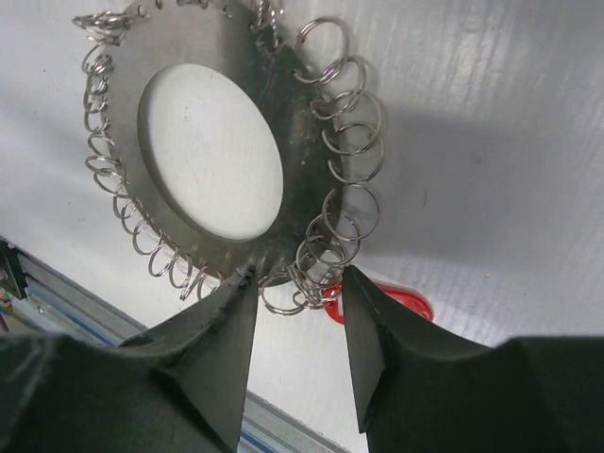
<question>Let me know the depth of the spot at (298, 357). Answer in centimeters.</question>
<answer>Estimated at 20.6 centimeters.</answer>
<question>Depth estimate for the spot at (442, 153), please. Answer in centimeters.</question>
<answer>It's roughly 12.4 centimeters from the lens.</answer>
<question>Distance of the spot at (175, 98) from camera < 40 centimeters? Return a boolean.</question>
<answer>True</answer>
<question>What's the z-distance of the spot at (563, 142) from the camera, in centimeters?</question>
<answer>Approximately 10.5 centimeters.</answer>
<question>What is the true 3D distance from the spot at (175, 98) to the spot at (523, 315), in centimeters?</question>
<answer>Looks like 17.4 centimeters.</answer>
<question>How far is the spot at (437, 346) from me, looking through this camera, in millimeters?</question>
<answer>That's 70 millimeters.</answer>
